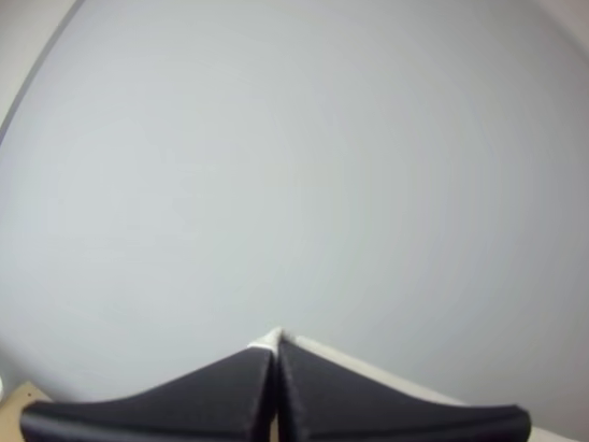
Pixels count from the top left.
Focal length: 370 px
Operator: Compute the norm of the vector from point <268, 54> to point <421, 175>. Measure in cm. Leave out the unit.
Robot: 35.1
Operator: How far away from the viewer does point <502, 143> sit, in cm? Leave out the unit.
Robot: 63.8
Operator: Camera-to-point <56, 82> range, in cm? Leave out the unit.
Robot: 61.7
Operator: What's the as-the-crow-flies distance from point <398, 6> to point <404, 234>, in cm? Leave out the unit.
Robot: 45.1
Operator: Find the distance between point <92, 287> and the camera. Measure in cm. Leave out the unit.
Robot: 62.6
